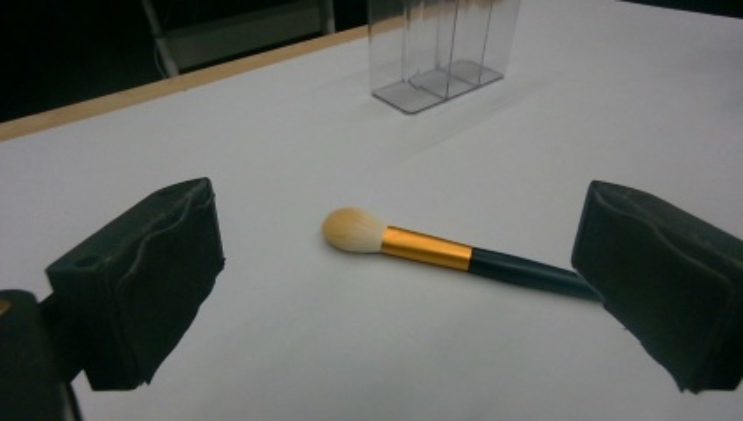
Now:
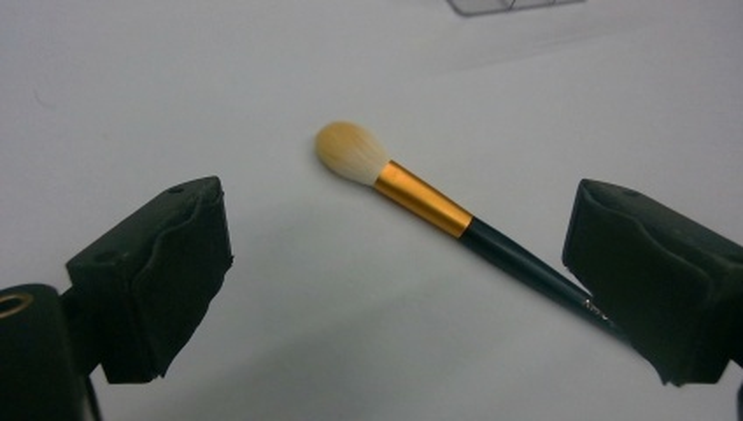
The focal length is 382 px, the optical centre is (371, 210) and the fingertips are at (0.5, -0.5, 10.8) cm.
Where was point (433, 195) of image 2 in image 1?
[433, 242]
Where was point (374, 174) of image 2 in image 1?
[377, 240]
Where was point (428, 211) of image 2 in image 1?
[433, 256]
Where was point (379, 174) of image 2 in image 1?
[382, 239]
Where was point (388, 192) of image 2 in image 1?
[394, 251]
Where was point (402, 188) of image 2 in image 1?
[405, 245]
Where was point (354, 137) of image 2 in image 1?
[353, 216]
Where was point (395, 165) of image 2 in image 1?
[393, 229]
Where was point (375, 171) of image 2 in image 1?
[378, 237]
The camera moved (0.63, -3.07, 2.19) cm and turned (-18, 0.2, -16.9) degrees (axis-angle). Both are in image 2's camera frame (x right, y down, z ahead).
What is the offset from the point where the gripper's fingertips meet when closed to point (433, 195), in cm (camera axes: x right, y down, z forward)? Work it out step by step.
In image 1: (433, 242)
Lens distortion: small
With the camera's turn undone = (433, 242) rotated by (18, -0.2, 16.9) degrees = (438, 139)
Disparity in y = 139 - 195 = -56 px
Pixels from centre = 139 - 210 = -71 px
Depth = (focal length × move down - pixels from centre × move ahead) / disparity = (382 × (-3.07) - (-71) × 2.19) / (-56) = (-1172.74 - (-155.49)) / (-56) = -1017.25 / (-56) = 18.2 cm
Right of the camera = (x - centre x) × depth / focal length = (433 - 371) × 18.2 / 382 = 3.0 cm
Down from the camera = (y - centre y) × depth / focal length = (195 - 210) × 18.2 / 382 = -0.7 cm
Offset = (right, down, depth) - fingertips = (3.0, -0.7, 18.2) - (0.5, -0.5, 10.8) = (2.5, -0.2, 7.4) cm
Is that point where the fingertips would close? no
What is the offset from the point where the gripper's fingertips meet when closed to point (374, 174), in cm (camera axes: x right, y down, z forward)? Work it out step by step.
In image 1: (377, 240)
Lens distortion: small
With the camera's turn undone = (377, 240) rotated by (18, -0.2, 16.9) degrees = (385, 120)
Disparity in y = 120 - 174 = -54 px
Pixels from centre = 120 - 210 = -90 px
Depth = (focal length × move down - pixels from centre × move ahead) / disparity = (382 × (-3.07) - (-90) × 2.19) / (-54) = (-1172.74 - (-197.1)) / (-54) = -975.64 / (-54) = 18.1 cm
Right of the camera = (x - centre x) × depth / focal length = (374 - 371) × 18.1 / 382 = 0.1 cm
Down from the camera = (y - centre y) × depth / focal length = (174 - 210) × 18.1 / 382 = -1.7 cm
Offset = (right, down, depth) - fingertips = (0.1, -1.7, 18.1) - (0.5, -0.5, 10.8) = (-0.4, -1.2, 7.3) cm
Is that point where the fingertips would close? no
